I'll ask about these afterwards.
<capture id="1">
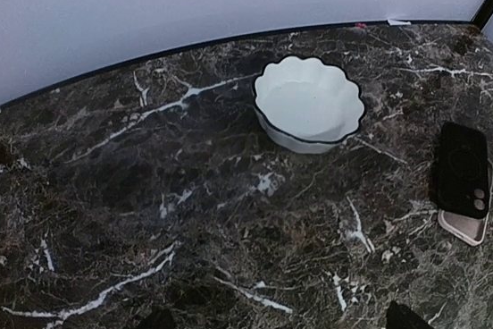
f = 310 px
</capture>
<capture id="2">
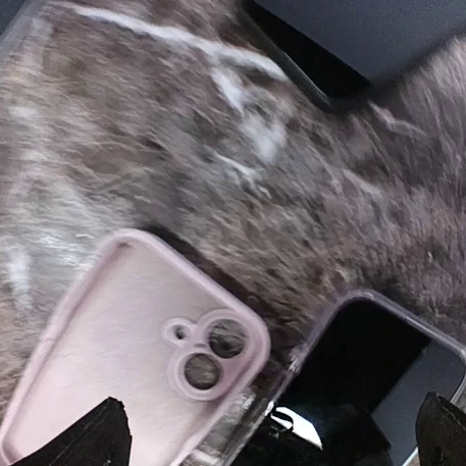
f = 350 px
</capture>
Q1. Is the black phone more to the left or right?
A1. right

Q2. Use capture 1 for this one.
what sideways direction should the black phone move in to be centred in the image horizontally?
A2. left

